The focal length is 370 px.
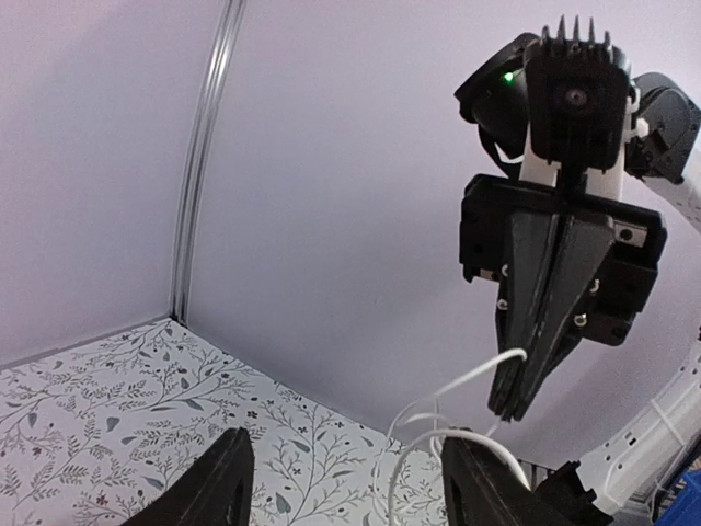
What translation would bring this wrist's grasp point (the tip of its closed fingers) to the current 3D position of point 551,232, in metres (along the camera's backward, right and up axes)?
(-0.040, 0.081, 0.062)

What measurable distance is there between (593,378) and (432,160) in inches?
16.27

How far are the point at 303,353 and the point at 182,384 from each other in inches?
8.83

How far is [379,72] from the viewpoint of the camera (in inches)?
21.20

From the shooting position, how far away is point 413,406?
22.82 inches

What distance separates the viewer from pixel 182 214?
71.4 centimetres

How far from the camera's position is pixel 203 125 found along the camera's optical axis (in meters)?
0.674

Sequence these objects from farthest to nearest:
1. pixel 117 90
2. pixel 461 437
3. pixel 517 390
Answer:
pixel 117 90 → pixel 517 390 → pixel 461 437

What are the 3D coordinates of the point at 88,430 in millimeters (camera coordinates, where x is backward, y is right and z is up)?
(-372, -339, -226)

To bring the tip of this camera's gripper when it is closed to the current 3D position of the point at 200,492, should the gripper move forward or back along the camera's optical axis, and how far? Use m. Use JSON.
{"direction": "back", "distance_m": 0.032}

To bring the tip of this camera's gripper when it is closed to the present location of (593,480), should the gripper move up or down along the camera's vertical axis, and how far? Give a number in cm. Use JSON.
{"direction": "down", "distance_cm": 16.6}

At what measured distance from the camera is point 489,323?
0.518 m

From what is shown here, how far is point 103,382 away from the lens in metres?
0.468

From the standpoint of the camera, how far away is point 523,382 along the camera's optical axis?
110 millimetres

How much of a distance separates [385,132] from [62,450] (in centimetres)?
63.1

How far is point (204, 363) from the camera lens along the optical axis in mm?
609

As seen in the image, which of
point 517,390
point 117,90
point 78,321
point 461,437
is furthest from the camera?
point 78,321

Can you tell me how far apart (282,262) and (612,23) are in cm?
67.6

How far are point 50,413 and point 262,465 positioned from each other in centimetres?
30.4

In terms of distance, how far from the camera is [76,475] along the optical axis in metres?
0.301

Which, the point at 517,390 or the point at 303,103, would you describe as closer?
the point at 517,390

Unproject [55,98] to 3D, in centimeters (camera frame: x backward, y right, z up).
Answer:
(-39.9, -42.9, 23.5)

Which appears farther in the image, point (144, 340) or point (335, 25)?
point (144, 340)

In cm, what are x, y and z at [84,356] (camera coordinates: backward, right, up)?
(-50.5, -43.9, -16.6)

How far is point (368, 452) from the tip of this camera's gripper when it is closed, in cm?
46.5

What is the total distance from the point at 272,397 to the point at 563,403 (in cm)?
46.6
